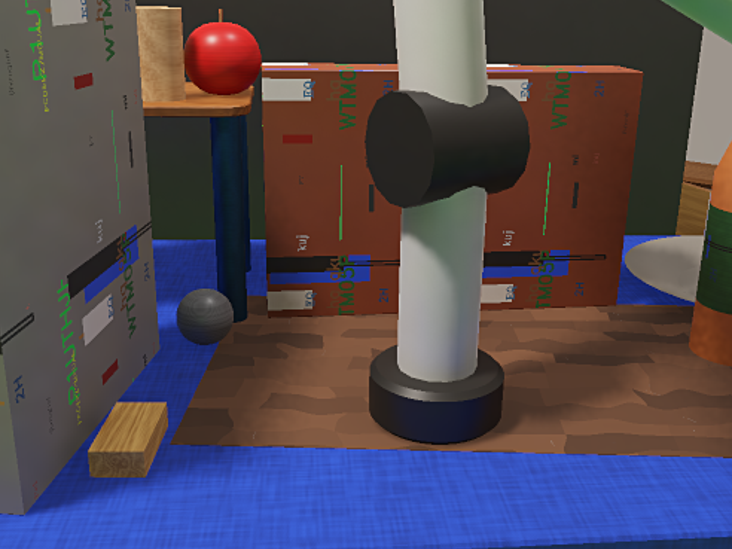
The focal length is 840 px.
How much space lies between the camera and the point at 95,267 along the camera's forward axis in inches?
20.15

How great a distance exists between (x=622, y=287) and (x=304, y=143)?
333 millimetres

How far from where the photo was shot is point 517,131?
47.5cm

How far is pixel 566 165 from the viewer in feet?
2.243

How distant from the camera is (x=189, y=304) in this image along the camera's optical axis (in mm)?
624

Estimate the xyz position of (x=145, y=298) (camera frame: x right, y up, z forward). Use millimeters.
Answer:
(-156, -17, 598)

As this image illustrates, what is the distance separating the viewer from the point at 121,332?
0.557 meters

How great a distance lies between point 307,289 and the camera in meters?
0.691

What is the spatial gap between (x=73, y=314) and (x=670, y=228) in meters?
0.964

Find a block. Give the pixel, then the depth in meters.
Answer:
(128, 441), 0.480 meters

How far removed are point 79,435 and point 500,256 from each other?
363 mm

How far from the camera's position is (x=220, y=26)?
0.657m

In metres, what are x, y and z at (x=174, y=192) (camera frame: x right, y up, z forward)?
(-0.260, 0.111, 1.150)

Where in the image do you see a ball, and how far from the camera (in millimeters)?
(204, 316), 620 millimeters

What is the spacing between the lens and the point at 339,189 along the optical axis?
667 mm
